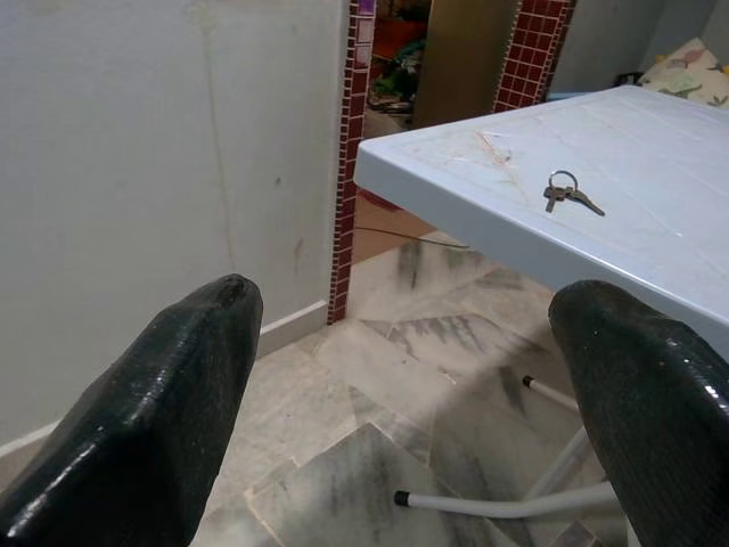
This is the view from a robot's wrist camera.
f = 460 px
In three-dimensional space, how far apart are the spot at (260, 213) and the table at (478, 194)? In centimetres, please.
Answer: About 69.0 cm.
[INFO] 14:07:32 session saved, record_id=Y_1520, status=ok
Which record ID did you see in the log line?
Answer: Y_1520
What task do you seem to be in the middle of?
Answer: Possibly reaching for the keys
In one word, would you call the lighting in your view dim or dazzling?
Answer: Dim
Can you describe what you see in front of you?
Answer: My two dark gripper fingers are in front of a white table with a small bunch of keys on it, above a marble-patterned floor and beside a pale wall and a doorway edged with red tiles.
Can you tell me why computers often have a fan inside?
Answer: A fan moves air over the hot parts to keep them from overheating.
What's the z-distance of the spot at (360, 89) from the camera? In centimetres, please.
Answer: 101.2 cm or so.
